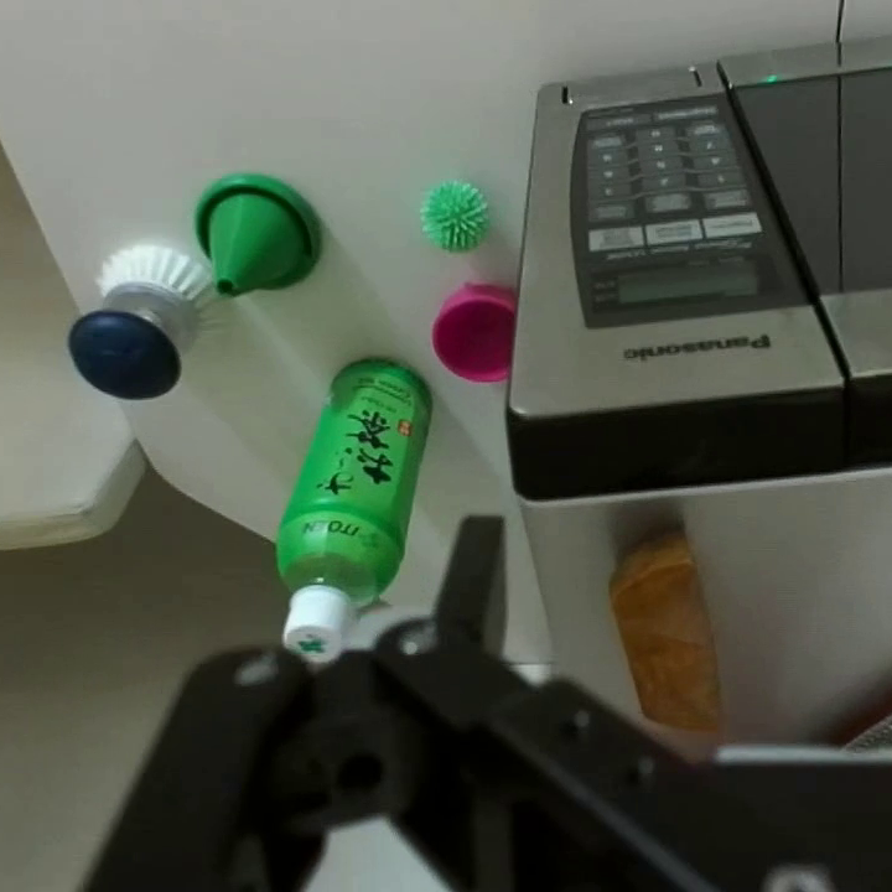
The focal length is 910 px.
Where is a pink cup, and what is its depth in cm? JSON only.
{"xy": [473, 333], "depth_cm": 54.1}
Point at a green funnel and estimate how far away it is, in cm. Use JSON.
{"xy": [257, 236], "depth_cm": 49.7}
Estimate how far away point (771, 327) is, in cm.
25.3
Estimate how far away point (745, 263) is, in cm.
28.5
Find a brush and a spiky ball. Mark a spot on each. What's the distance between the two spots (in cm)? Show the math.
Brush: at (133, 327), depth ≈ 49.5 cm
Spiky ball: at (455, 216), depth ≈ 50.0 cm
Difference in the image plane ≈ 18.5 cm
Depth difference = 50.0 - 49.5 = 0.5 cm
Total distance = sqrt(difference in the image plane^2 + depth difference^2) = sqrt(18.5^2 + 0.5^2) = 18.5 cm
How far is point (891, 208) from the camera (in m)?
0.298
